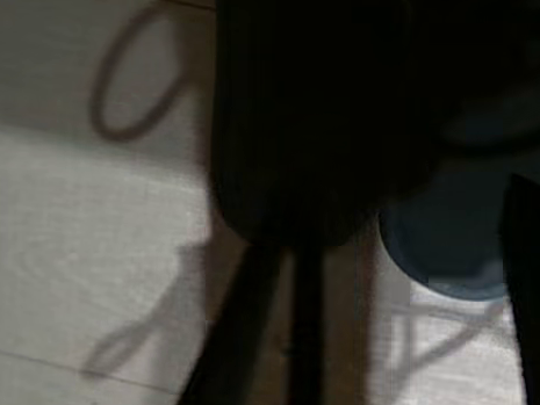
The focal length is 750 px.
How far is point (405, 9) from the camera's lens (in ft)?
0.927

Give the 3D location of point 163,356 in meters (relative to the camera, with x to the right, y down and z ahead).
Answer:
(-0.053, 0.079, 0.389)

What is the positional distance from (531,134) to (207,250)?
160 millimetres

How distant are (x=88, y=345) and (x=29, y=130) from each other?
0.113 m

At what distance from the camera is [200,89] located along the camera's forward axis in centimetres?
33.9

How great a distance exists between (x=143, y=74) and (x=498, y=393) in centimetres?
22.7

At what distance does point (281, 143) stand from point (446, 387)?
5.93 inches

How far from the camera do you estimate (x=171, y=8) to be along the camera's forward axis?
0.329m

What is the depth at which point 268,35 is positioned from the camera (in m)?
0.303

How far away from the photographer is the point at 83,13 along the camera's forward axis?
0.337m

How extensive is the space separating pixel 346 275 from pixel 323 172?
0.062 meters

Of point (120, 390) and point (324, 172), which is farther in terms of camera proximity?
point (120, 390)

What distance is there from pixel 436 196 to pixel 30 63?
189 millimetres

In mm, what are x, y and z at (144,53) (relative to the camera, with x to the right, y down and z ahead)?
(-54, -65, 338)

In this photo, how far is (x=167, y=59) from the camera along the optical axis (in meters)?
0.337

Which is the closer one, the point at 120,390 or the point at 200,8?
the point at 200,8

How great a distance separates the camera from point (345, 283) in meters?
0.356

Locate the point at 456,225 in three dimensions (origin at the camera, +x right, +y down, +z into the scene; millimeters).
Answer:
(80, 10, 312)

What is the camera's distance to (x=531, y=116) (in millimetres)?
292

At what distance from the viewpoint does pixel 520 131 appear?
295 millimetres
